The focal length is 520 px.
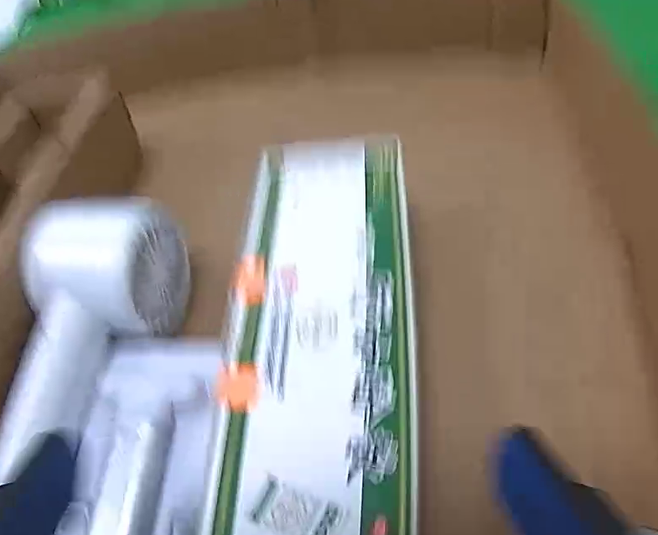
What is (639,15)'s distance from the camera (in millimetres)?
424

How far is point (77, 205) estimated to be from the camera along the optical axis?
9.71 inches

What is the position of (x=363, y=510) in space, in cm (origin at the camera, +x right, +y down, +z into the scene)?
(1.1, 7.0, 13.7)

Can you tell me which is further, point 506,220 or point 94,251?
point 506,220

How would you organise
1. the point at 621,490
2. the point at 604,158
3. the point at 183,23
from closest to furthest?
1. the point at 621,490
2. the point at 604,158
3. the point at 183,23

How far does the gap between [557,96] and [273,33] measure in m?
0.183

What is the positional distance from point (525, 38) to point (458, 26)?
0.148 feet

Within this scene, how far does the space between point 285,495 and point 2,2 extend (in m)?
1.460

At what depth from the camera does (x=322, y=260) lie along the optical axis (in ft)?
0.634

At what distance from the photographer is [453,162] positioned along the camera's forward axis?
277 millimetres

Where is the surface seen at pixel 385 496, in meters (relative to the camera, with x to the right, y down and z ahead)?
(0.017, 0.066, 0.139)

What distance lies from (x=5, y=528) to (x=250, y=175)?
250 mm

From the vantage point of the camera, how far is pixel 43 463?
0.271ft

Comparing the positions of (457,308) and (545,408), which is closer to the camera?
(545,408)

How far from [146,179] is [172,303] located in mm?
122

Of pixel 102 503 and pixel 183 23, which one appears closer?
pixel 102 503

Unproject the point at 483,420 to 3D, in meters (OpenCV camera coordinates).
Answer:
(0.059, 0.057, 0.182)

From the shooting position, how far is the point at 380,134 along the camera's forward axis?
0.984ft

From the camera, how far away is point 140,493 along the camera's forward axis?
158 millimetres

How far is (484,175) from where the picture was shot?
26.7 cm

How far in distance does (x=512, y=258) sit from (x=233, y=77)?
0.737 feet

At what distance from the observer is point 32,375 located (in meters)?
0.174

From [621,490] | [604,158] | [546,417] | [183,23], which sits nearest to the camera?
[621,490]
